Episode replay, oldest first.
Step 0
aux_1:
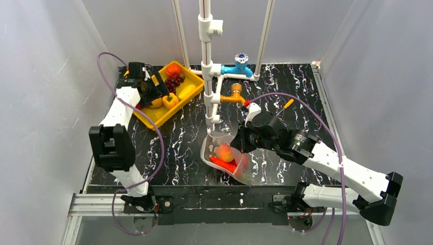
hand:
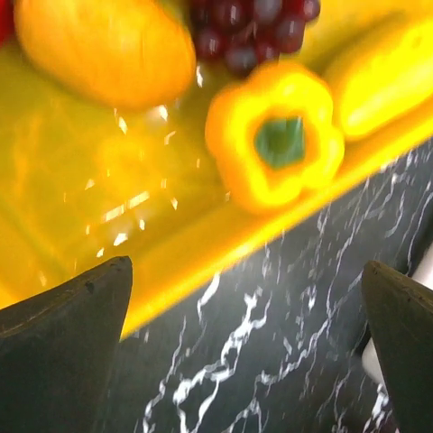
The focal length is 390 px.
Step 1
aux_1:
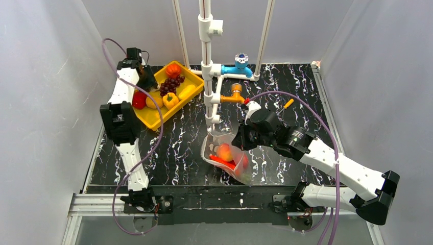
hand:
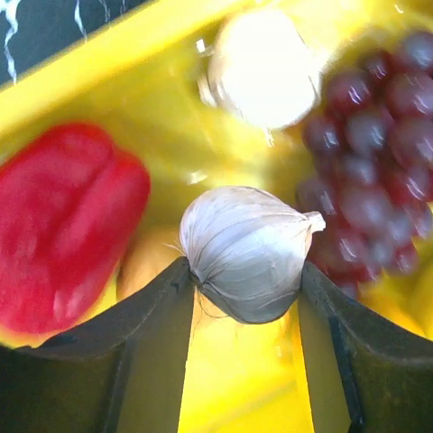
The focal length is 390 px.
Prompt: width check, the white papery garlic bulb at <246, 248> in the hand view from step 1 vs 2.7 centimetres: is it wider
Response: yes

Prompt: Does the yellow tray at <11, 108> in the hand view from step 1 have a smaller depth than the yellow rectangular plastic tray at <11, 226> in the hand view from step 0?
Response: yes

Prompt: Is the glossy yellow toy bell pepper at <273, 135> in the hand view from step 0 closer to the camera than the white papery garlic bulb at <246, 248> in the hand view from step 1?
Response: no

